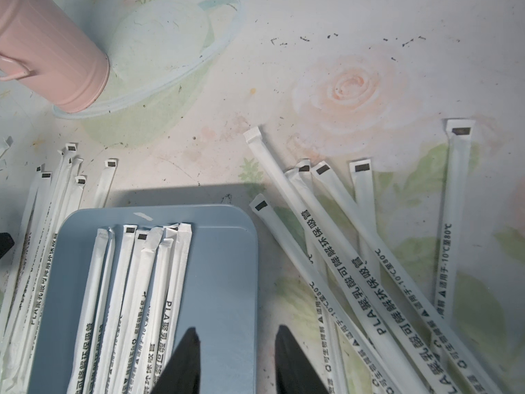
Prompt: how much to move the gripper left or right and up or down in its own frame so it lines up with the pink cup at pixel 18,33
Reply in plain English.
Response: It's 203 mm to the left and 124 mm up in the gripper's frame.

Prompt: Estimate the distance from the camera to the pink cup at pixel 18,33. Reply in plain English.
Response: 219 mm from the camera.

